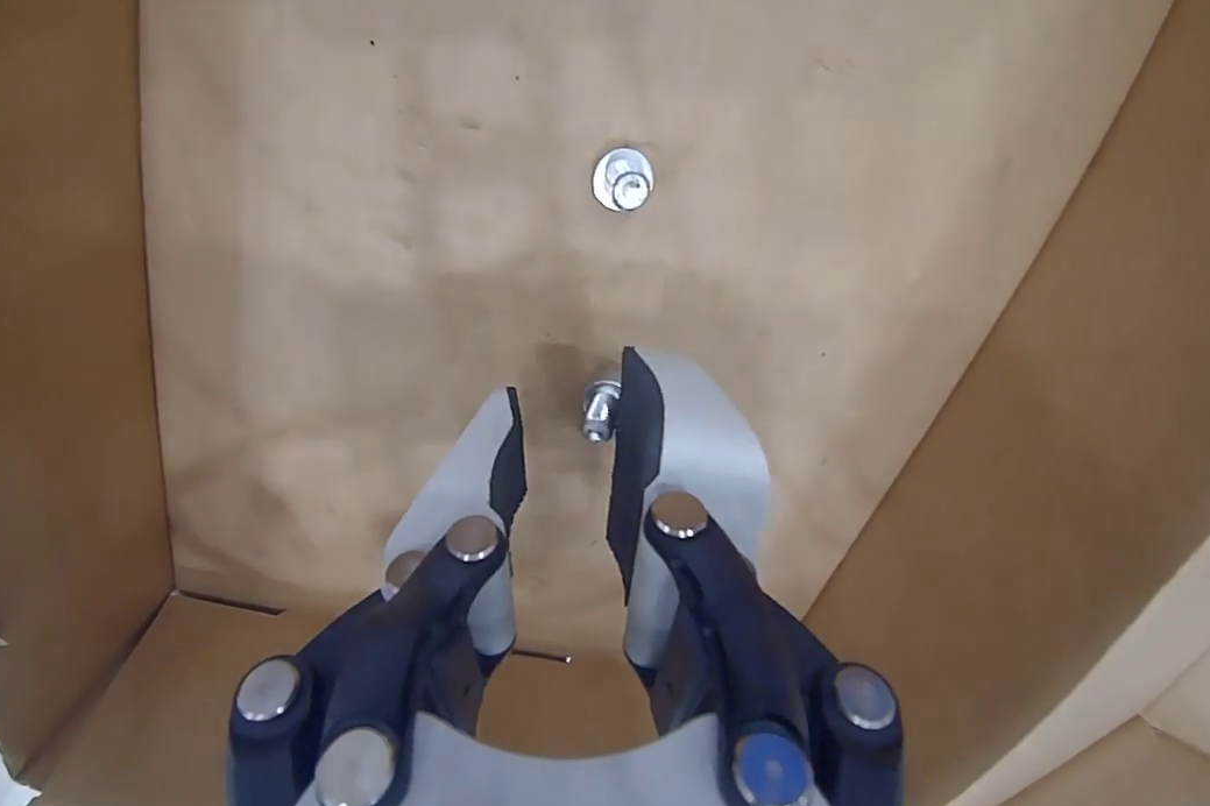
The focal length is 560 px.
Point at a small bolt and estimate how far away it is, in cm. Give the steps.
Position in the image: (601, 408)
Edge pixels: (595, 442), (604, 380)
Apparent size = sqrt((604 - 595)^2 + (442 - 380)^2) = 63 px
Actual size: about 1.6 cm
Distance from the camera = focal length * actual size / apparent size = 560 * 1.6 / 63 = 14.2 cm
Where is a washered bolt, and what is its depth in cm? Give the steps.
Position in the image: (623, 177)
Edge pixels: (623, 147), (623, 212)
Apparent size = 212 - 147 = 65 px
Actual size: about 1.4 cm
Distance from the camera = focal length * actual size / apparent size = 560 * 1.4 / 65 = 12.1 cm
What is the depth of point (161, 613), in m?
0.16
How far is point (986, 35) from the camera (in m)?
0.12
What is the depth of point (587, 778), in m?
0.06
